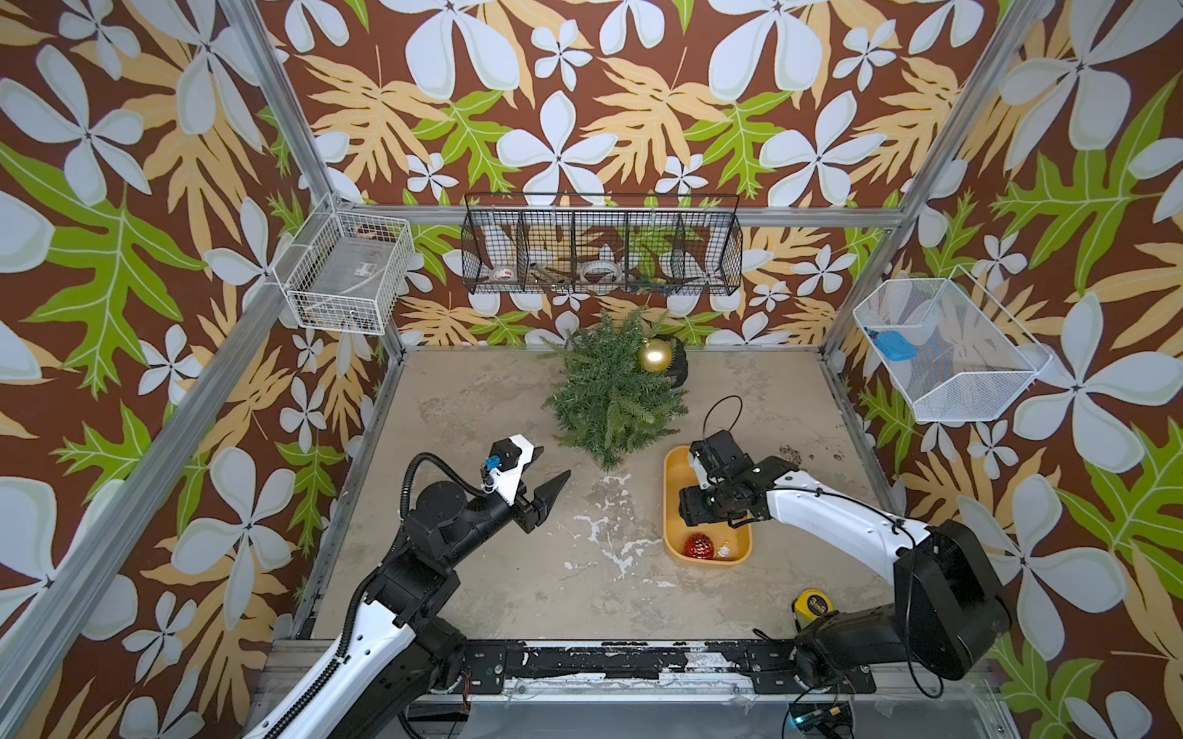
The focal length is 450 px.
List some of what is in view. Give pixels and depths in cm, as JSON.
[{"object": "white wire basket", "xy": [345, 271], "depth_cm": 87.0}, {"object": "yellow tape measure", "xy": [807, 603], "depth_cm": 80.1}, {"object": "blue object in basket", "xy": [892, 343], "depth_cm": 87.7}, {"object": "black wire basket", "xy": [660, 244], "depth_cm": 99.1}, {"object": "black mounting rail", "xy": [597, 666], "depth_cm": 76.4}, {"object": "white mesh basket", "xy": [972, 363], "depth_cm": 79.2}]
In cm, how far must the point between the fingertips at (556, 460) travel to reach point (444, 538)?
20.8
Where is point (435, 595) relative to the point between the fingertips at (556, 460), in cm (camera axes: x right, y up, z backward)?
-13.1, -13.6, 15.3
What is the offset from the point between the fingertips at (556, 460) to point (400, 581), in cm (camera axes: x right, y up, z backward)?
-17.3, -11.9, 15.2
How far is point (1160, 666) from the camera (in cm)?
52.0
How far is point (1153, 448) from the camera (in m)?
0.53
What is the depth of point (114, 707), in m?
0.51
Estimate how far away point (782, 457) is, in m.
1.02
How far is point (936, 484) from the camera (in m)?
0.88
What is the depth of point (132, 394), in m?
0.54
